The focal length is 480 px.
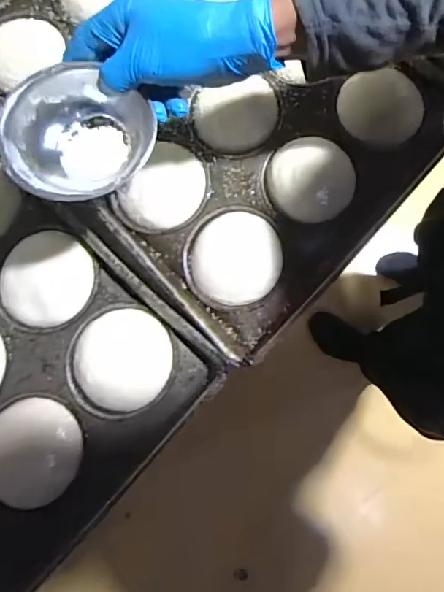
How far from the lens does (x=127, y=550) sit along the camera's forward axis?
1236 mm

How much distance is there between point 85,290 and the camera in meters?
0.529

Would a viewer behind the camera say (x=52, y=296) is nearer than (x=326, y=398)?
Yes

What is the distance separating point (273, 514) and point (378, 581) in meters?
0.336

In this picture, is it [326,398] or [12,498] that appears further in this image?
[326,398]

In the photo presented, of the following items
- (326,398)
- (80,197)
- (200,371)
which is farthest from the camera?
(326,398)

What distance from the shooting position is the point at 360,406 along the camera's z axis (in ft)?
4.196

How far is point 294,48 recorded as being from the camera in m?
0.323

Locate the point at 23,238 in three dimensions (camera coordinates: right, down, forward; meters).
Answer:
(-0.201, -0.068, 0.537)

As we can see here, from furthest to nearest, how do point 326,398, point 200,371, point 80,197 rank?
point 326,398, point 200,371, point 80,197

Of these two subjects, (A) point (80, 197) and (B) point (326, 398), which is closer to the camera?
(A) point (80, 197)

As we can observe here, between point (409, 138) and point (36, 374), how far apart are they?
456 millimetres

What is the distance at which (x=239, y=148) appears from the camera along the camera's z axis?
51.4 cm

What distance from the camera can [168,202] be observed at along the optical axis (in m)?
0.518

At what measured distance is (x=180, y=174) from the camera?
0.515 m

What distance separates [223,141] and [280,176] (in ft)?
0.254

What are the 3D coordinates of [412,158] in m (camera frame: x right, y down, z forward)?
(0.216, -0.156, 0.496)

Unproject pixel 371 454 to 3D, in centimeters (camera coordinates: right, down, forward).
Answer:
(39.1, 38.7, 127.7)

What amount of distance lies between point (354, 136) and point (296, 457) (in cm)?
104.3

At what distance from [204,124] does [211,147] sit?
1.13 inches

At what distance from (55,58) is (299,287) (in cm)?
39.0

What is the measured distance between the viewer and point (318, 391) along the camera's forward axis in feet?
4.630

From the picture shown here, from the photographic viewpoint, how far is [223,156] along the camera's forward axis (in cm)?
51.5
